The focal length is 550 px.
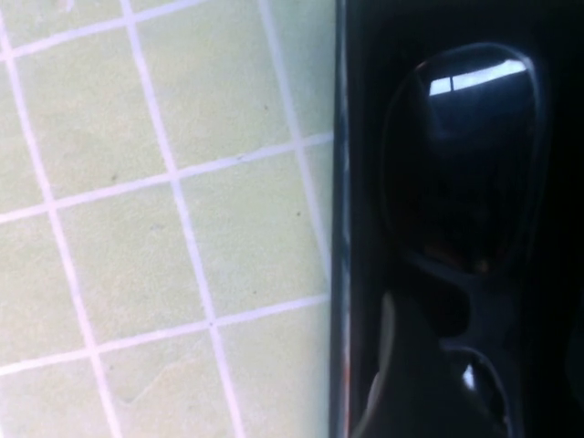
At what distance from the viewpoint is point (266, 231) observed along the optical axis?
172 mm

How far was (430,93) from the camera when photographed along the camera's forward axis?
149mm

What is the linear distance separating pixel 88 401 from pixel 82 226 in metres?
0.06

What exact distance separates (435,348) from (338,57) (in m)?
0.10

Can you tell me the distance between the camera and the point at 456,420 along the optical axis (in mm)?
62

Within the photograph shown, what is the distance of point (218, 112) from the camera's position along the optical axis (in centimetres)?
16.9

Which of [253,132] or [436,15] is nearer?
[436,15]

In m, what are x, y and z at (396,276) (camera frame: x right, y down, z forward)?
(0.030, 0.013, 0.158)

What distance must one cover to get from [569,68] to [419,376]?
0.342 feet

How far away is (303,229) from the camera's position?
0.17m

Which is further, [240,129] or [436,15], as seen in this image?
[240,129]

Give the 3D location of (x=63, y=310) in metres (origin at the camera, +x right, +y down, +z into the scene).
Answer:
(-0.072, 0.026, 0.178)

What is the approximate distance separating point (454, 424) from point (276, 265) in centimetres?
11.6

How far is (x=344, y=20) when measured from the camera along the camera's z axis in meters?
0.16

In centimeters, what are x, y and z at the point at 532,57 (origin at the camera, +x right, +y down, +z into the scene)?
(6.2, -4.5, 14.3)

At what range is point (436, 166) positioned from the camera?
0.15 meters

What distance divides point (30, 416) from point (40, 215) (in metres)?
0.07

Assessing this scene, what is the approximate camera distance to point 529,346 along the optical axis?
15.0cm

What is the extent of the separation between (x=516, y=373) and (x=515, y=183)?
0.169 ft

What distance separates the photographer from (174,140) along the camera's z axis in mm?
171
